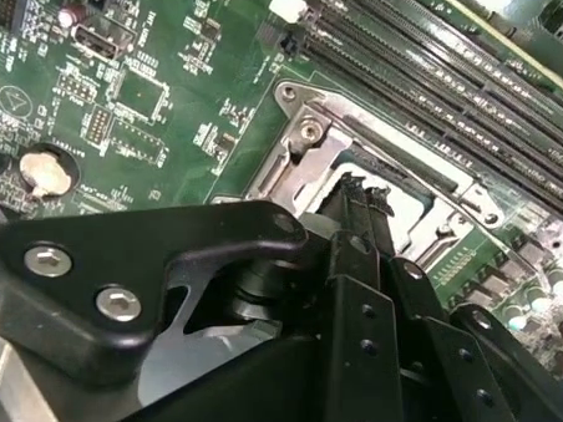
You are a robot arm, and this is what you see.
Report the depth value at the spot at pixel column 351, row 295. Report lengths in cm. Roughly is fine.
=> 9 centimetres from the camera.
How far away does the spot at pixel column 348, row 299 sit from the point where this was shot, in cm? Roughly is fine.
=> Maybe 9 centimetres.
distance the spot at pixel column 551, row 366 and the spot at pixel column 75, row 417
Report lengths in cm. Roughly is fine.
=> That's roughly 24 centimetres.
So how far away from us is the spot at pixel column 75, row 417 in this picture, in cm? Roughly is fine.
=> Maybe 6 centimetres.
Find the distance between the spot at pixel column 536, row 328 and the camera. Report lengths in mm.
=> 221 millimetres or so.
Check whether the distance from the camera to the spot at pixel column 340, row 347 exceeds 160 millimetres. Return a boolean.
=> false
